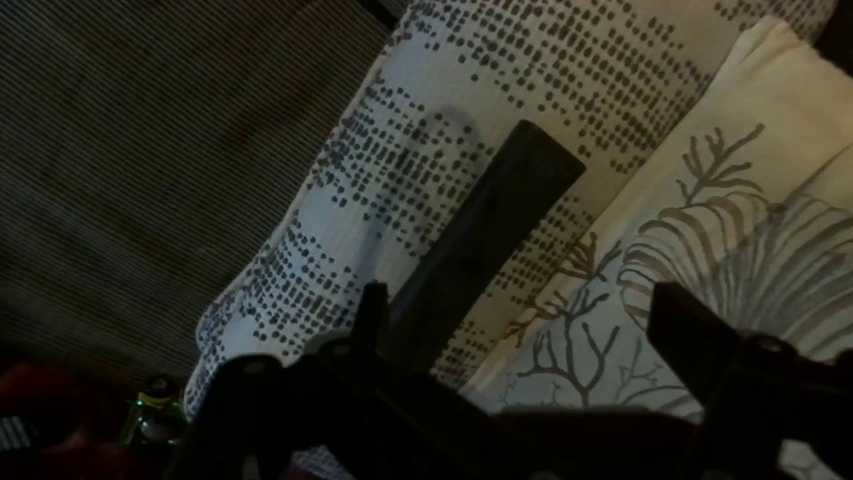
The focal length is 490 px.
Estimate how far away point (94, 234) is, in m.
0.463
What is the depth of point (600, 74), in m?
0.312
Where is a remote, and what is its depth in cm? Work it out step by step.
Pixel: (490, 220)
Edge pixels: (444, 229), (498, 271)
Apparent size = √((498 - 444)² + (271 - 229)²) = 68 px
True size ≈ 4.8 cm
Depth = focal length × true size / apparent size = 490 × 4.8 / 68 = 34.6 cm
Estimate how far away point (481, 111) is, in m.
0.312
